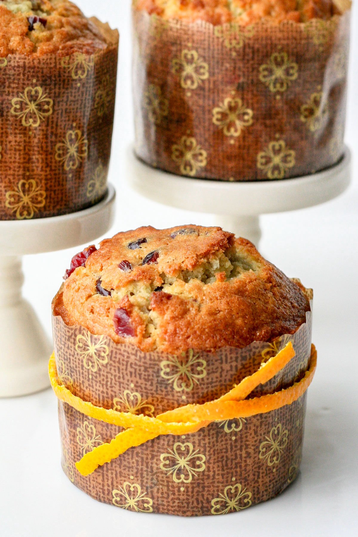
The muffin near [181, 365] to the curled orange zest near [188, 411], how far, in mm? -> 13
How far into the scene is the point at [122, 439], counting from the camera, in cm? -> 32.8
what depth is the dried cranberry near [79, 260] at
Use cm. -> 35.7
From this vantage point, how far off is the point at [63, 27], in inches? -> 15.3
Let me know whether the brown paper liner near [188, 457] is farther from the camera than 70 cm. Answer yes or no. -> no
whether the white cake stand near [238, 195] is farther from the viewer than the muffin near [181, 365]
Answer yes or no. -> yes
